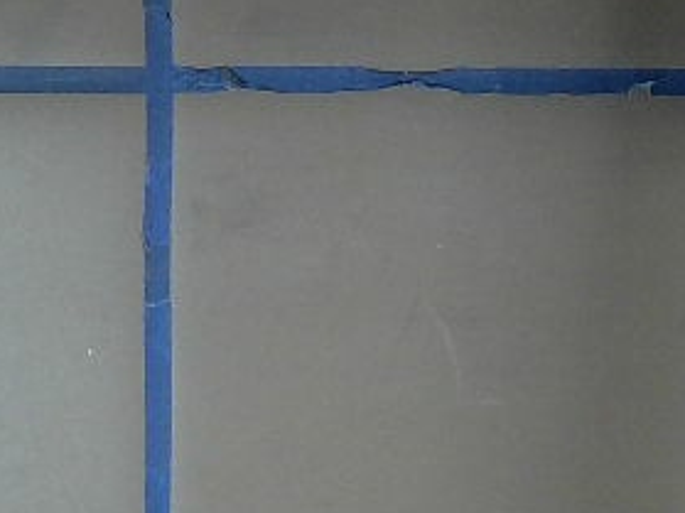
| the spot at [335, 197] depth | 43.1 cm |
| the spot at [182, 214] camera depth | 42.6 cm |
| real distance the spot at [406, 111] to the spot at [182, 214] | 9.2 cm |
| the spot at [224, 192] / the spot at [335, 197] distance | 4.2 cm |
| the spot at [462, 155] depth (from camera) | 43.3 cm |
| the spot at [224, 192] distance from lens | 42.6 cm |
